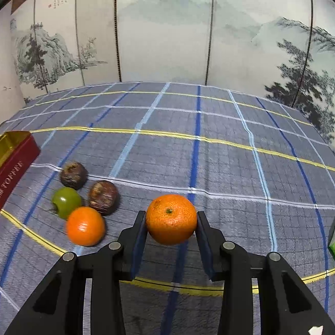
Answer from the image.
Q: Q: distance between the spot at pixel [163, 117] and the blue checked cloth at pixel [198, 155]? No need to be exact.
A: roughly 0.13 m
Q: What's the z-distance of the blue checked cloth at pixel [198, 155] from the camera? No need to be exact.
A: roughly 0.23 m
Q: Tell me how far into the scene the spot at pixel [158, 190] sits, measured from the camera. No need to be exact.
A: roughly 0.19 m
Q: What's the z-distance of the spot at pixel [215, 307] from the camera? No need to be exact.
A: roughly 0.09 m
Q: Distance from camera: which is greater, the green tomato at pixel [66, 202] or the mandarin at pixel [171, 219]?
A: the green tomato
